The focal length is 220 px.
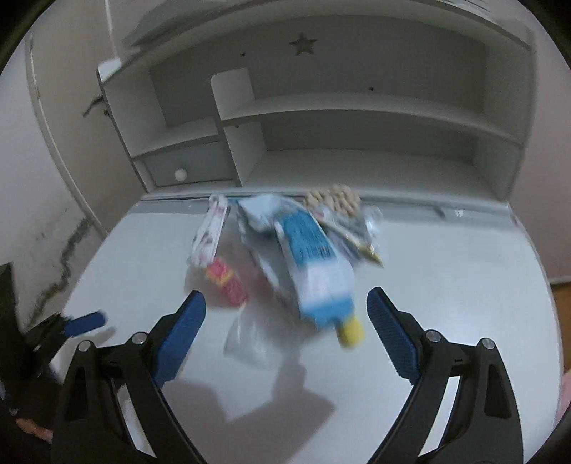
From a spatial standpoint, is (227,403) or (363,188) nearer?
(227,403)

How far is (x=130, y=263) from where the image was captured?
314 mm

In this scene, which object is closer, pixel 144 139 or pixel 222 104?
pixel 222 104

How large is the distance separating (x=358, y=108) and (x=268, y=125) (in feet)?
0.76

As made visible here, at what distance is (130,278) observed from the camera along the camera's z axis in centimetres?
28.9

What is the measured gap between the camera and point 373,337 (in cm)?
18.0

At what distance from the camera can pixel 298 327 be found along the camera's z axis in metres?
0.20

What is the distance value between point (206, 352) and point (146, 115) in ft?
1.71

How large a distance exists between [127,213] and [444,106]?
2.462ft

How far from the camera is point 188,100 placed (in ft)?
1.34

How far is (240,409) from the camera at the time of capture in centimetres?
14.8

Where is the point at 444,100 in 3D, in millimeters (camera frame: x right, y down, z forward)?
(305, -259, 283)

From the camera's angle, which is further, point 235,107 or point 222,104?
point 235,107

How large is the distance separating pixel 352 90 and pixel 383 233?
0.28 meters

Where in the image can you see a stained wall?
[52, 250]

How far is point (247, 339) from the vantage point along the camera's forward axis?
201 millimetres

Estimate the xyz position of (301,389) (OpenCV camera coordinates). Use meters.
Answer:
(0.012, 0.136, 0.158)

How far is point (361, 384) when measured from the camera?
15.0 centimetres
